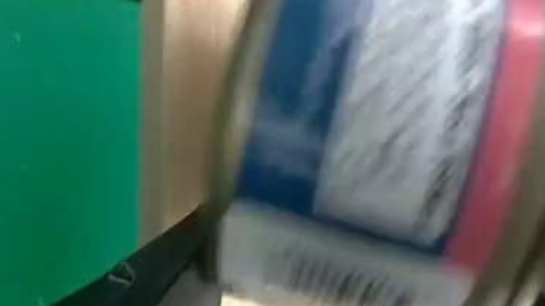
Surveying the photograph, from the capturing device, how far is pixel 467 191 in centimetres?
6.1

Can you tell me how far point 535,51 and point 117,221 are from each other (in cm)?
23.6

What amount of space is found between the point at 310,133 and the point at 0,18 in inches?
8.44

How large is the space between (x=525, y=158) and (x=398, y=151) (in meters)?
0.02

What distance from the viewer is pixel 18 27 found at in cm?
22.9

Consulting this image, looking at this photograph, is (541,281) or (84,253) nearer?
(541,281)

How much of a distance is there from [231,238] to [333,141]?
2.3 centimetres

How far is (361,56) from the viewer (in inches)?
2.44

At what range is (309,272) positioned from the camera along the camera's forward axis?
2.79 inches

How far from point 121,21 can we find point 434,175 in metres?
0.24

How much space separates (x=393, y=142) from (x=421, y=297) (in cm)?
2.3

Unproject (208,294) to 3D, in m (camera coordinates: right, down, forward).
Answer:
(-0.011, 0.025, 0.086)

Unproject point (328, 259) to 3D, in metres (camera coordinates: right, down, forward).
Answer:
(0.008, 0.015, 0.069)

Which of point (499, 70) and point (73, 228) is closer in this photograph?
point (499, 70)

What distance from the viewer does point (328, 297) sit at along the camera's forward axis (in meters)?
0.07

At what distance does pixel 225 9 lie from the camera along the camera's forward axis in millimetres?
126

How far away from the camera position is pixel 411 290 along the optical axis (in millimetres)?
67

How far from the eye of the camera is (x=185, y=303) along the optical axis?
75mm

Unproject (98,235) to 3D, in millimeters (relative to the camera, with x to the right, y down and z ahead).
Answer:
(-90, 43, 252)

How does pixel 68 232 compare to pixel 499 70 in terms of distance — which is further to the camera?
pixel 68 232

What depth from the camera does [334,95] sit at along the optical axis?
63 millimetres
